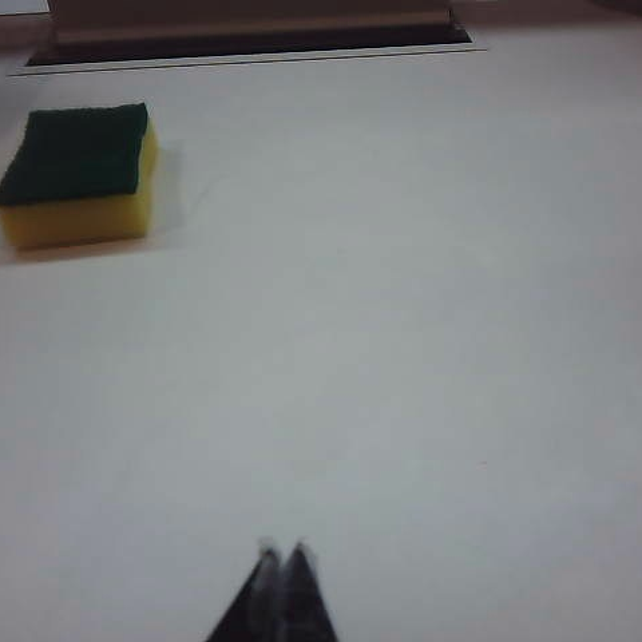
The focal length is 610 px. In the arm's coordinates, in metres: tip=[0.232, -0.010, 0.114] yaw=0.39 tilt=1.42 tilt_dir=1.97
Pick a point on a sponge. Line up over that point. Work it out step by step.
Sponge: at (75, 175)
Where the gripper would land: below the picture
Gap right in the picture ≈ -0.140 m
Gap up in the picture ≈ 0.239 m
Picture right, in the arm's axes = (cos(yaw), sin(yaw)) = (cos(0.39), sin(0.39)) = (0.925, 0.380)
Picture up, in the arm's axes = (-sin(yaw), cos(yaw)) = (-0.380, 0.925)
Move = gap right × picture right + gap up × picture up = -0.140 × (0.925, 0.380) + 0.239 × (-0.380, 0.925) = (-0.220, 0.168) m
Goal = tip + move = (0.232, -0.010) + (-0.220, 0.168) = (0.012, 0.158) m
Length of the move = √((-0.220)² + 0.168²) = 0.277 m
Lined up before moving (within 0.02 m)? 0.277 ≥ 0.02, so no
